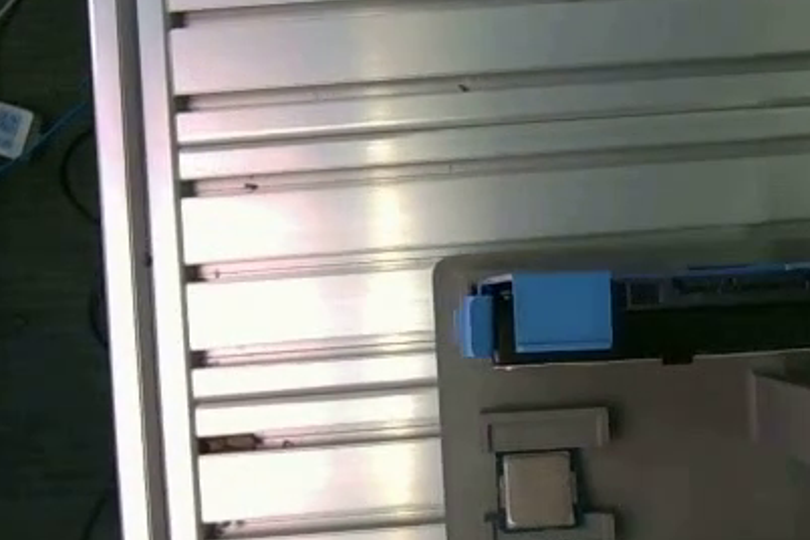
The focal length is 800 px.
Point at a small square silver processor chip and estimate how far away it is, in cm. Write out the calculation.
Position in the image: (538, 488)
Endpoints: (500, 490), (575, 490)
Span in the image = 575 - 500 = 75 px
True span ≈ 3.3 cm
Distance from the camera = focal length · true span / span in the image = 800 · 3.3 / 75 = 35.2 cm
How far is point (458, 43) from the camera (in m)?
0.38
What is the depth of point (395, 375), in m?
0.37
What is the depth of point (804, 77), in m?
0.38
